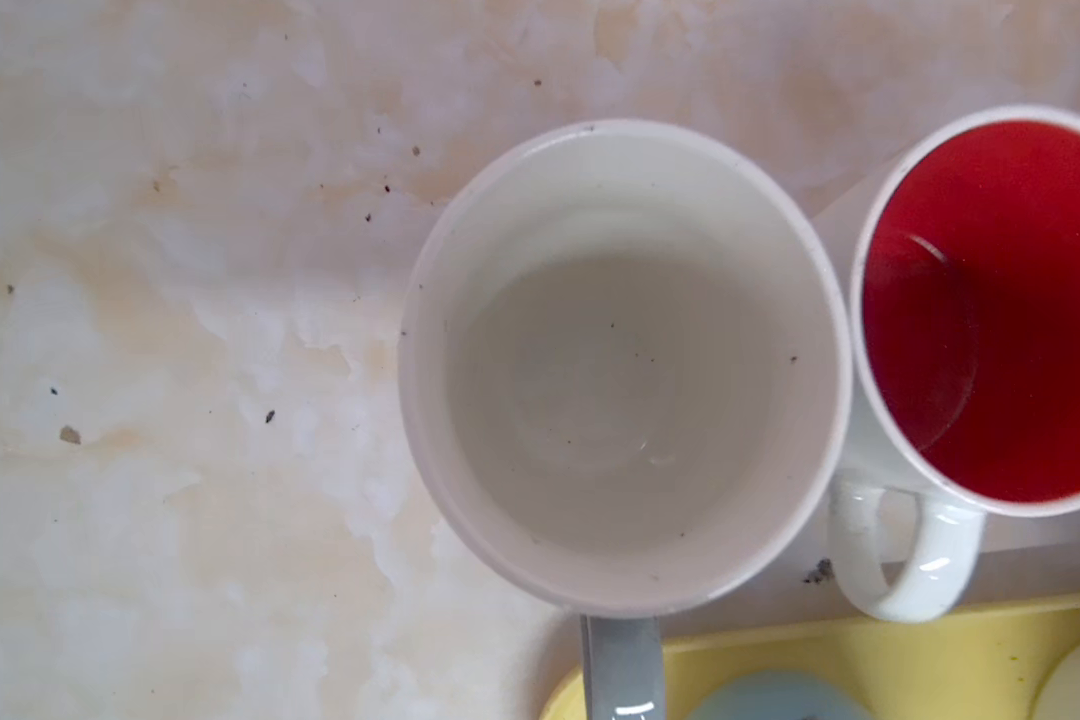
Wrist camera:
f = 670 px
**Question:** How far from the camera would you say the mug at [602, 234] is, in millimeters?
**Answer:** 142

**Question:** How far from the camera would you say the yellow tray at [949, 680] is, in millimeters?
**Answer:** 223

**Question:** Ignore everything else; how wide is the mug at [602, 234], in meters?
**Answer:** 0.079

